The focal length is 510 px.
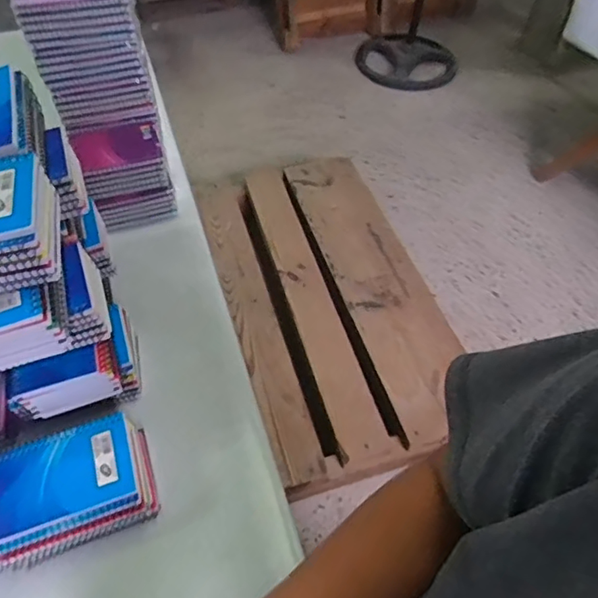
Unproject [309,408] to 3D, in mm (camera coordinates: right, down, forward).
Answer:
(22, 260, 1245)

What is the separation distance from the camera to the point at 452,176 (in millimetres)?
1991

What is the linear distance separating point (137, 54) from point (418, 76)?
2.086 m

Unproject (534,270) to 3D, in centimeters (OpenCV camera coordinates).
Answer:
(77.5, -10.0, 173.3)

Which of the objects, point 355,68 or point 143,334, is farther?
point 355,68

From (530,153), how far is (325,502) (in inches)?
60.37

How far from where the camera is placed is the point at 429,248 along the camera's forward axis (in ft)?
5.817

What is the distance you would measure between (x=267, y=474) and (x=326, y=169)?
134.1cm

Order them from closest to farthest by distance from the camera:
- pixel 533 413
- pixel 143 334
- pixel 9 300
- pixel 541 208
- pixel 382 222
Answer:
pixel 533 413 < pixel 9 300 < pixel 143 334 < pixel 382 222 < pixel 541 208

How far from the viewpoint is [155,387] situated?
0.584m

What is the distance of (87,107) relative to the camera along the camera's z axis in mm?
670

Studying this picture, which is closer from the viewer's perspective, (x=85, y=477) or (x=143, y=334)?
(x=85, y=477)

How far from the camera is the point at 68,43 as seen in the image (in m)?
0.595

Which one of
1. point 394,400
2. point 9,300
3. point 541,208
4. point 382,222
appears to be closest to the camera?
point 9,300

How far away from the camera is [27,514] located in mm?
458

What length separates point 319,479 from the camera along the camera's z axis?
116.4 centimetres

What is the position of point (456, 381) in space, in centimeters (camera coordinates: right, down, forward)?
(10.6, 5.5, 35.8)

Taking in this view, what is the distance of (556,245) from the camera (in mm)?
1779

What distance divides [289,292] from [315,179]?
46.8cm

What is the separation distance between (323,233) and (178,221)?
2.820 feet

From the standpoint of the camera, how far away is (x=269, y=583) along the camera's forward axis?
0.499 m

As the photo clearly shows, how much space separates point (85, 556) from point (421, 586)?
34.0 cm

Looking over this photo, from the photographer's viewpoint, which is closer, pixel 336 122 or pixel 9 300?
pixel 9 300
